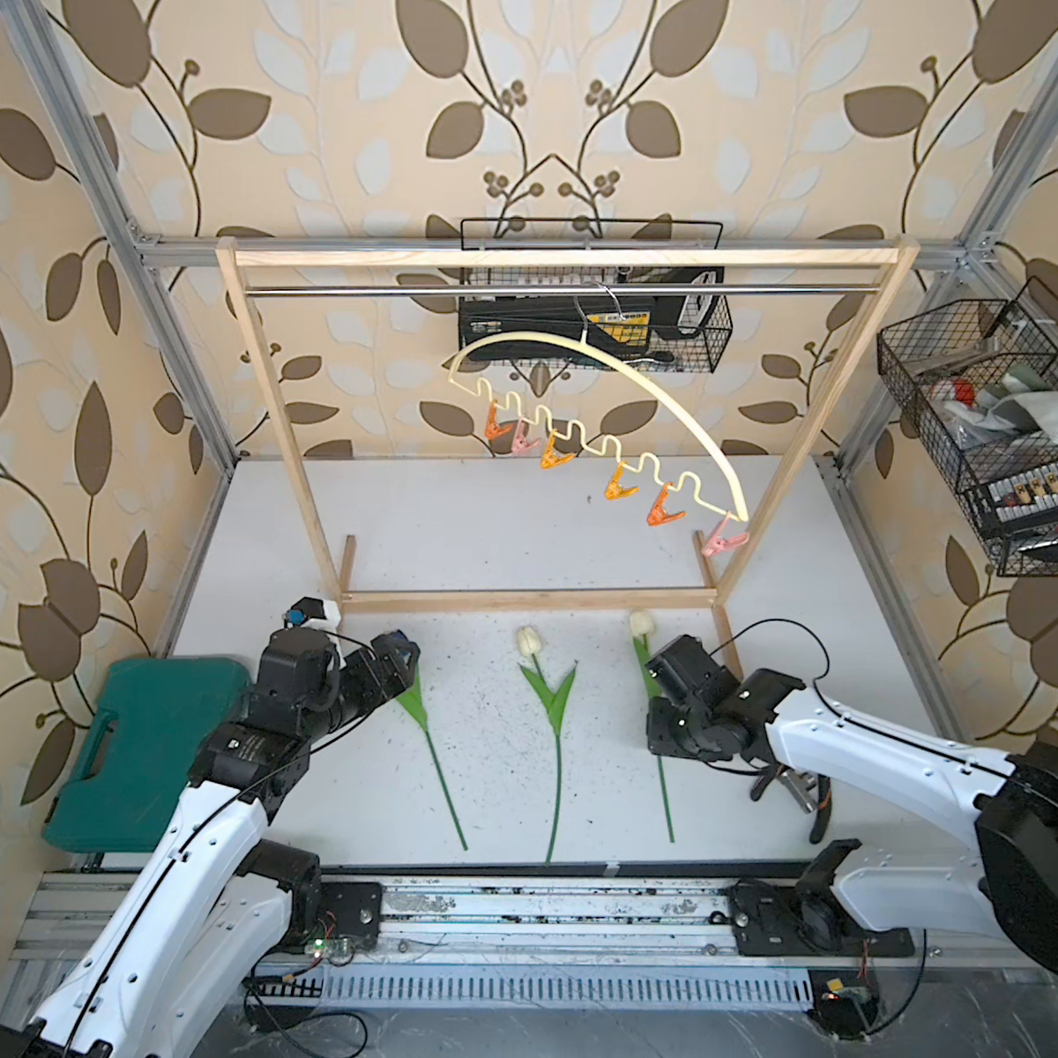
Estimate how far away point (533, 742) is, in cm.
89.2
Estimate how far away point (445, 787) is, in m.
0.852
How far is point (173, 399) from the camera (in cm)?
109.4
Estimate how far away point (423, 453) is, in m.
1.255
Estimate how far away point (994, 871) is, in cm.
43.5
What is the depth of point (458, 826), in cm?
82.5
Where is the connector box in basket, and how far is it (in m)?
(1012, 496), 0.711 m
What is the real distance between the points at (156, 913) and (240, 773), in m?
0.111
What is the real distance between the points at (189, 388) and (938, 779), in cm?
115.5
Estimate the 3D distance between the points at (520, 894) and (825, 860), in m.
0.346
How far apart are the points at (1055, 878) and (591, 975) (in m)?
0.485
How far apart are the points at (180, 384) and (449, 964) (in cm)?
95.7
